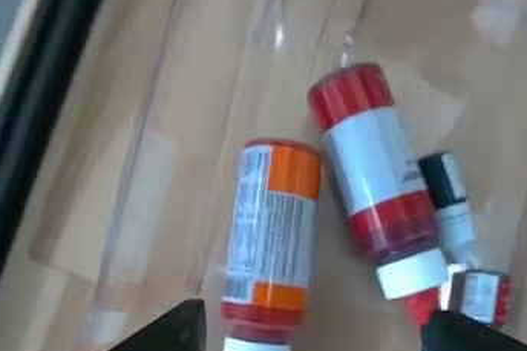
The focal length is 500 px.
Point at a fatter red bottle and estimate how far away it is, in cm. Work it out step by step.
Position in the image: (369, 172)
Opposite edges: (343, 206), (423, 179)
Apparent size = sqrt((423 - 343)**2 + (206 - 179)**2) = 84 px
True size ~ 3.7 cm
Distance = focal length * true size / apparent size = 500 * 3.7 / 84 = 22.0 cm
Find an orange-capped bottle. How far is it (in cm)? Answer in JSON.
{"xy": [267, 272], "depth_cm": 20.4}
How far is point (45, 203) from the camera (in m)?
0.258
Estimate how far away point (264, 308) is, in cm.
20.3
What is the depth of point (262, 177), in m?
0.211
